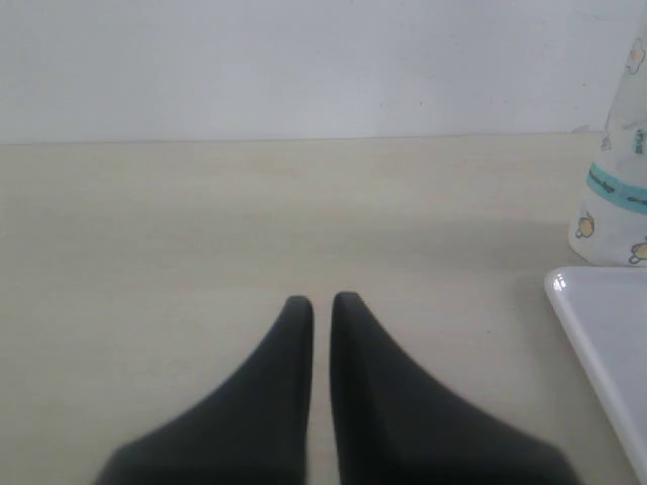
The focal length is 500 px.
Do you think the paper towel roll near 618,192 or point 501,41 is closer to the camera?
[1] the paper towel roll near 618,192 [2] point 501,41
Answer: [1] the paper towel roll near 618,192
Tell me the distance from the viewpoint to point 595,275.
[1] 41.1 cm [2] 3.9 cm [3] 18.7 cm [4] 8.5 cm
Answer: [1] 41.1 cm
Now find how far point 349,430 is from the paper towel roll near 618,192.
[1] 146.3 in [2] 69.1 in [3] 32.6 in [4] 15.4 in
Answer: [4] 15.4 in
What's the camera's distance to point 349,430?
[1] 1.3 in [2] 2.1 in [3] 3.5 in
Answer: [3] 3.5 in
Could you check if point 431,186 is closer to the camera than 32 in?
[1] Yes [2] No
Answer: [1] Yes
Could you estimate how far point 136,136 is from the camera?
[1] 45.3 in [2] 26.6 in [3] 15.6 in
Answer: [2] 26.6 in
